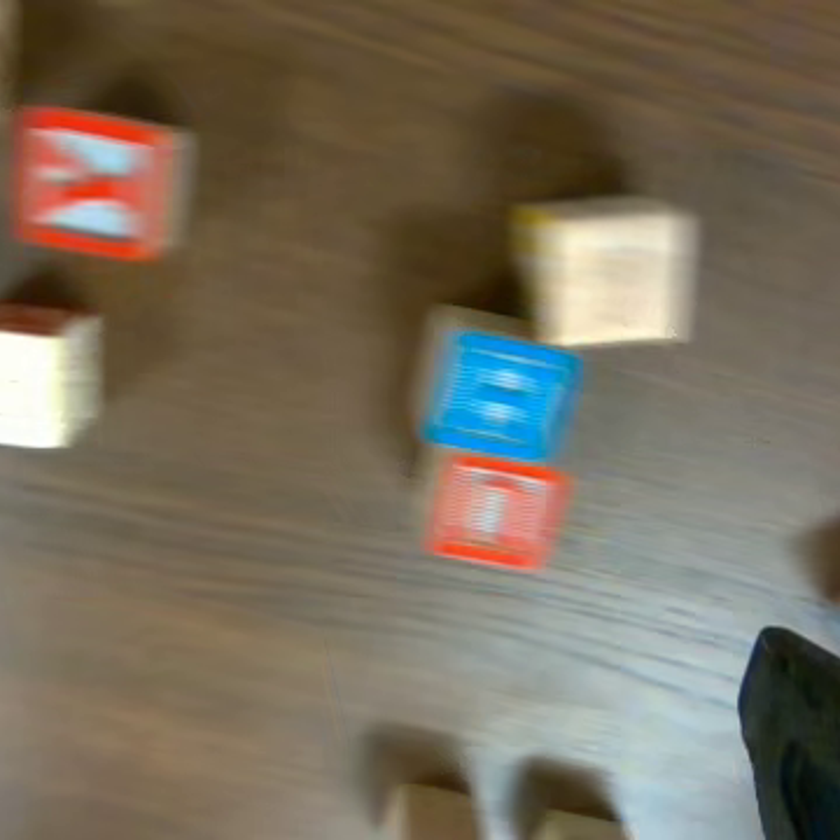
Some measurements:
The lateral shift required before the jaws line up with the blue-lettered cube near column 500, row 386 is 0.044 metres right.
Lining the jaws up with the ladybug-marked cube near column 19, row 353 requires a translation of 0.075 metres left and 0.005 metres up.
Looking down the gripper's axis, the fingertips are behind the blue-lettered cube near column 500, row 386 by 0.099 metres.
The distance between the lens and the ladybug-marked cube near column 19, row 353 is 0.188 metres.
